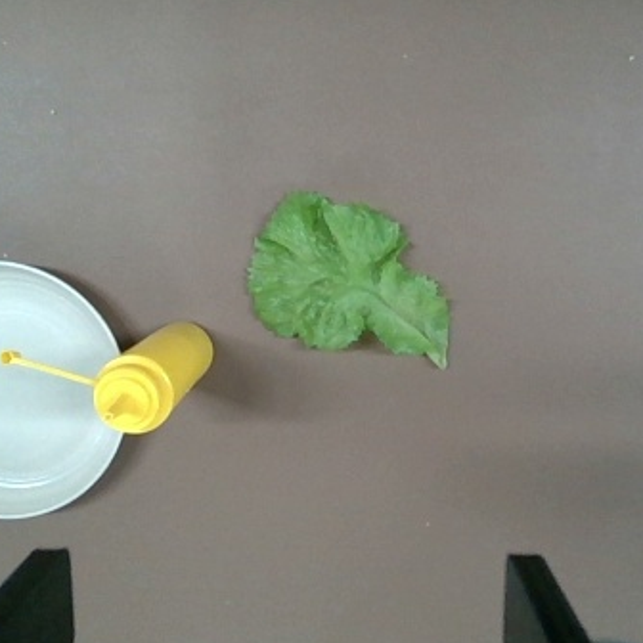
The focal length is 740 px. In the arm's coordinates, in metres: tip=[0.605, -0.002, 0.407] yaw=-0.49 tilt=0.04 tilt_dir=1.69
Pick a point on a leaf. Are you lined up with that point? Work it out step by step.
Leaf: at (332, 280)
Spot straight below the gripper: (336, 340)
Offset right in the image ~ -0.003 m
Offset up in the image ~ 0.044 m
Image right, in the arm's axes = (cos(yaw), sin(yaw)) = (cos(-0.49), sin(-0.49)) = (0.882, -0.471)
Image up, in the arm's axes = (-sin(yaw), cos(yaw)) = (0.471, 0.882)
Move = offset right * image right + offset up * image up = -0.003 * (0.882, -0.471) + 0.044 * (0.471, 0.882) = (0.018, 0.040) m
Goal = tip + move = (0.605, -0.002) + (0.018, 0.040) = (0.623, 0.038) m
Length of the move = sqrt(0.018**2 + 0.040**2) = 0.044 m
Lined up (within 0.02 m)? 0.044 >= 0.02, so no
